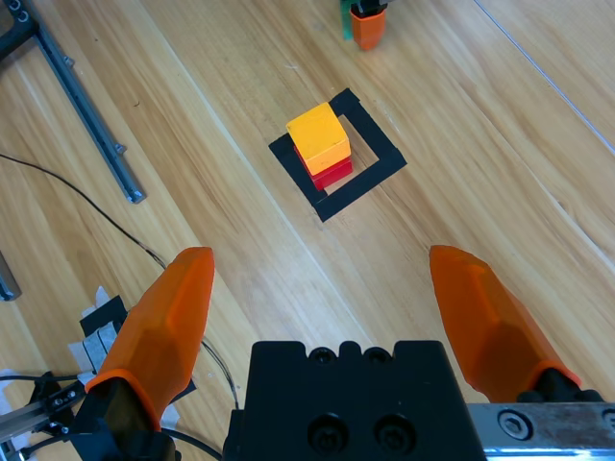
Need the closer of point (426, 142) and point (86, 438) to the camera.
point (86, 438)
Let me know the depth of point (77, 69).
0.447 metres
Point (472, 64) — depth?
0.372 metres
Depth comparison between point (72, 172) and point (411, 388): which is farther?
point (72, 172)
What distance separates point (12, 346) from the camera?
0.423 metres
